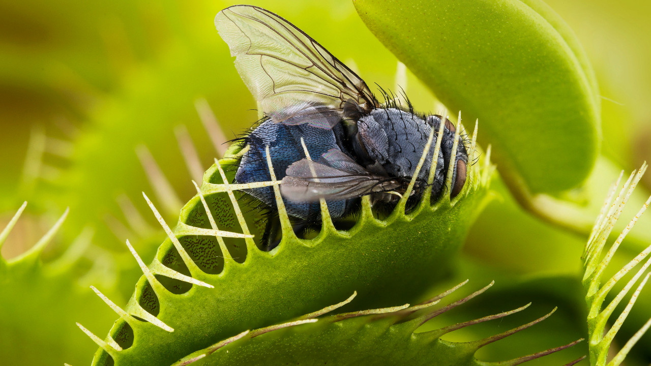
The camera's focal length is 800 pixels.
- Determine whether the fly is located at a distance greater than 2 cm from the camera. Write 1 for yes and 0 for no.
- 1
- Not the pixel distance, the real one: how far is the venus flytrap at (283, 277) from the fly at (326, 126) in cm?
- About 1.0 cm, straight-line.
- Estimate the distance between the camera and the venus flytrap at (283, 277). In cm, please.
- Estimated at 3.6 cm.
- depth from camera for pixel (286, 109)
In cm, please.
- 4.5 cm or so.
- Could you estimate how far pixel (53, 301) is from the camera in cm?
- 4.4 cm from the camera.
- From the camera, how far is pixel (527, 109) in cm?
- Maybe 4.5 cm.
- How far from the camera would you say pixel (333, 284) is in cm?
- Roughly 3.7 cm.
